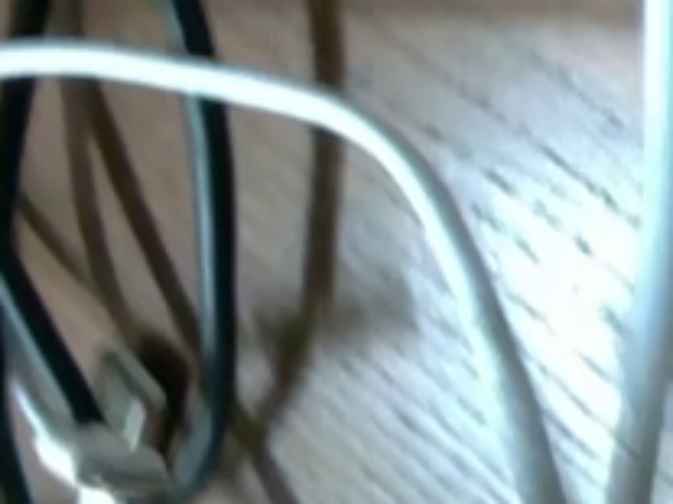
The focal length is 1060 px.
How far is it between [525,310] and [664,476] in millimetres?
25

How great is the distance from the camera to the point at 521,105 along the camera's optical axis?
112mm

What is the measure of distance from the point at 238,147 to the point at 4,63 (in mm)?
37

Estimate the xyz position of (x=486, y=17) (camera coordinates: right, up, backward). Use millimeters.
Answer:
(16, 25, -112)

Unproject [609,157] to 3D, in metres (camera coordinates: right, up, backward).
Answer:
(0.029, 0.010, -0.108)

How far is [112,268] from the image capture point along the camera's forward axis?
16.2 cm

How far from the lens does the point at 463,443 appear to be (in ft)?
0.430

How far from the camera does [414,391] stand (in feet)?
0.439

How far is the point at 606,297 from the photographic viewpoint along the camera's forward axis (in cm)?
11.3

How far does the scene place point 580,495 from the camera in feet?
0.401

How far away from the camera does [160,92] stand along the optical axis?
14.5 cm

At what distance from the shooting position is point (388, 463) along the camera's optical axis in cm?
14.0

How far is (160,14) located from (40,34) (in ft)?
0.076

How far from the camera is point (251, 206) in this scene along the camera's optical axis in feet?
0.464

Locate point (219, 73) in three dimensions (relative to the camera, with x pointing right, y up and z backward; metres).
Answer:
(-0.013, 0.022, -0.135)

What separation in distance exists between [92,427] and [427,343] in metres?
0.064

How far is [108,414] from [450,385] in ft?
0.207
